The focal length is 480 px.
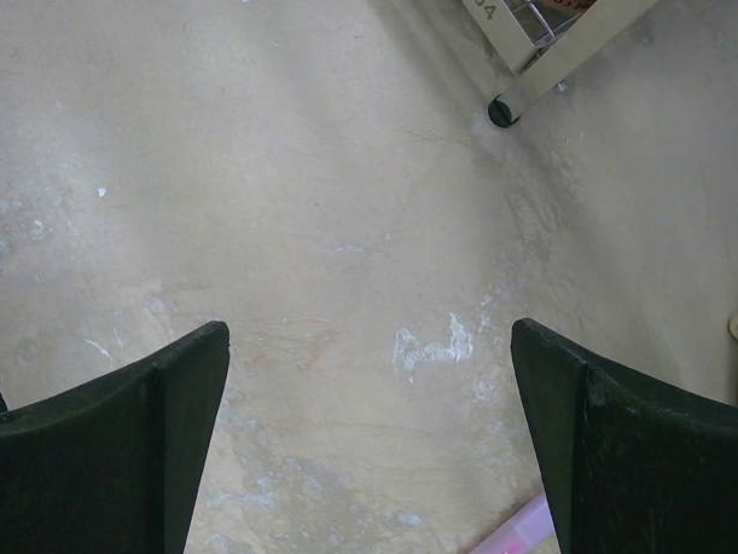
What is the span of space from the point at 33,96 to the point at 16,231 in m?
0.088

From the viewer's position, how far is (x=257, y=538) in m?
0.306

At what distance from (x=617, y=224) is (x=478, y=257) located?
0.114 metres

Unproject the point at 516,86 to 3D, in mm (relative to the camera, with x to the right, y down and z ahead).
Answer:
(98, -126, 312)

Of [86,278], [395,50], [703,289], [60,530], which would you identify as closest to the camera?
[60,530]

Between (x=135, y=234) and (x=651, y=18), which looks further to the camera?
(x=651, y=18)

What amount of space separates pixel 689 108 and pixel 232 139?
0.354 meters

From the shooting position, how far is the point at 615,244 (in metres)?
0.354

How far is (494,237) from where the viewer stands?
34.1 centimetres

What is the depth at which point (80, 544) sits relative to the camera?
7.7 cm

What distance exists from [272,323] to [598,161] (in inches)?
10.62

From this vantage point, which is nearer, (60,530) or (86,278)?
(60,530)

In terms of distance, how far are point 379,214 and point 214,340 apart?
21.0 cm

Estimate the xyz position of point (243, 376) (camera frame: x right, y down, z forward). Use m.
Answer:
(-0.083, 0.065, 0.311)

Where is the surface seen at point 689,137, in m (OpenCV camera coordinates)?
(0.254, -0.111, 0.370)

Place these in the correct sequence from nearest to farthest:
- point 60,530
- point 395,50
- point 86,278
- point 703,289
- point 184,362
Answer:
point 60,530 → point 184,362 → point 86,278 → point 395,50 → point 703,289

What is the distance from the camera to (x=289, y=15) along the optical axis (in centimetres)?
33.1

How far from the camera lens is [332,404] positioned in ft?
1.043

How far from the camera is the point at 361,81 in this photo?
33.5 cm

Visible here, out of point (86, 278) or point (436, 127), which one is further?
point (436, 127)

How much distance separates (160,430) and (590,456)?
9.1 centimetres

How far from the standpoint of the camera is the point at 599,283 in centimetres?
35.0

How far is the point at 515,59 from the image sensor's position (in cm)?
29.2
